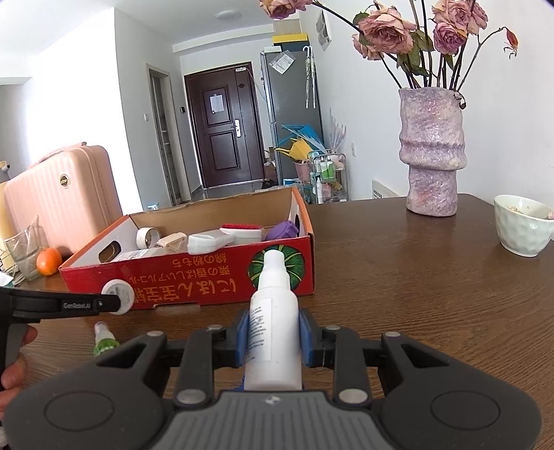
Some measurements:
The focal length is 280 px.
What is the Euclidean distance between the point at 158,29 and the point at 295,154 (metres)? Leave out the unit.
2.835
The point at 406,92 vs the point at 158,29: is the first one farther from the camera? Answer yes or no.
no
The point at 450,54 — depth (metres)? Leave out the unit.
0.315
From where the camera is, is the point at 201,163 the more distant one compared to the point at 295,154? Answer yes or no.
yes
The point at 405,184 — depth (metres)? Leave out the unit.
1.069
distance from camera to the point at 144,238 (metres)? Leave out the unit.
0.452
dist the point at 144,238 to the point at 405,184 (metres)? Leave out the unit.
1.009
Please give distance of the point at 450,54 from the point at 406,92. Measure in metres. Leave out the unit.
0.120
